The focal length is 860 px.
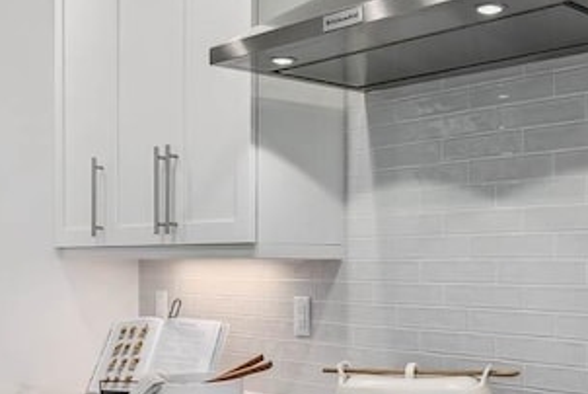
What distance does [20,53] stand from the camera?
317 centimetres

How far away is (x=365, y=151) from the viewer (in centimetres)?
248

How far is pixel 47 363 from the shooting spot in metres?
3.18

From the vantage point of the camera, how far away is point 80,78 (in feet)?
10.0

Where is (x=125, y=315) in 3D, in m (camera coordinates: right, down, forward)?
(-0.63, 0.45, 3.38)

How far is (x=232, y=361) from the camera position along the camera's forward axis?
2.92m

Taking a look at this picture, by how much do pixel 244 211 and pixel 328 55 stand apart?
0.51m

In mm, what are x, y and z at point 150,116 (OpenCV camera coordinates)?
(-422, -240, 2696)

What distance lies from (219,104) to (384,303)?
0.71m

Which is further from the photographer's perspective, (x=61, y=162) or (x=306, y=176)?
(x=61, y=162)

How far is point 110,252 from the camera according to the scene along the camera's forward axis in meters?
2.93

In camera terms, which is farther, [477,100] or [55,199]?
[55,199]

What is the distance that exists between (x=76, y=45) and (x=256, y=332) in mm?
1146

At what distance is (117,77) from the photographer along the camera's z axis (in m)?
2.84

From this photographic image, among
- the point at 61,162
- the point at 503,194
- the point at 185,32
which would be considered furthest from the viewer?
the point at 61,162

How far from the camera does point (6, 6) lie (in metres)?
3.14

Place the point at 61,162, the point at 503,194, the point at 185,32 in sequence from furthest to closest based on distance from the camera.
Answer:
the point at 61,162 → the point at 185,32 → the point at 503,194

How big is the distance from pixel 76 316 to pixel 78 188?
1.70 feet

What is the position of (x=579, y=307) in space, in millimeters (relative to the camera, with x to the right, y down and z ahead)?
(654, 252, 1905)

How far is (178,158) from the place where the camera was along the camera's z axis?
8.44ft

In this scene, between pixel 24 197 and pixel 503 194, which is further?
pixel 24 197

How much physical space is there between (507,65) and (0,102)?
5.99 ft

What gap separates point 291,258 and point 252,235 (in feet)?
0.52
